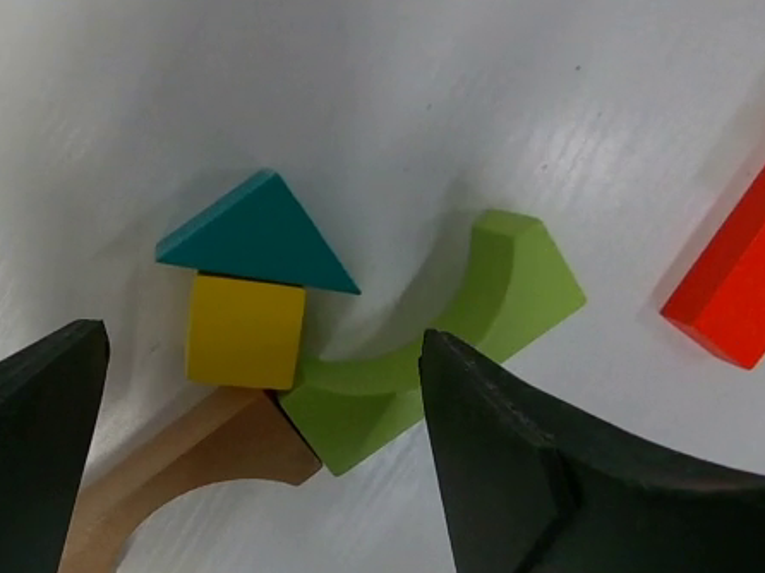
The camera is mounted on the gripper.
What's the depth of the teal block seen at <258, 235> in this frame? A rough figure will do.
Approximately 15 centimeters.
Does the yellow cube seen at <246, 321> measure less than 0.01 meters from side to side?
No.
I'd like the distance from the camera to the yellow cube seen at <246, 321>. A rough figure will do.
Approximately 15 centimeters.
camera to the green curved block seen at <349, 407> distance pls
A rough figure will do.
Approximately 16 centimeters.
